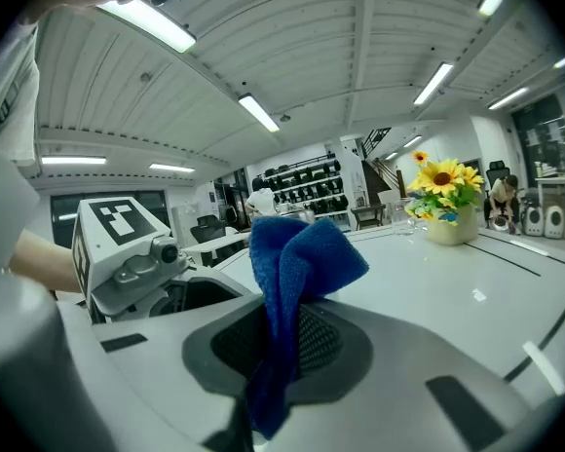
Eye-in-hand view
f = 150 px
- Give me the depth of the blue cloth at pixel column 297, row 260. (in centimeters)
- 9.5cm.
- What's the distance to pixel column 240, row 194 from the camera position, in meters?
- 4.532m.
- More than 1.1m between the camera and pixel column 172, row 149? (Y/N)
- Y.
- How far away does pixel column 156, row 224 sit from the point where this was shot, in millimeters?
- 125mm.
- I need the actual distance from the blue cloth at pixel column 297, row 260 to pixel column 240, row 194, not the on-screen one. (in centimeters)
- 475.6cm.
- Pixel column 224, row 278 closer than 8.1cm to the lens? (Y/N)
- N.
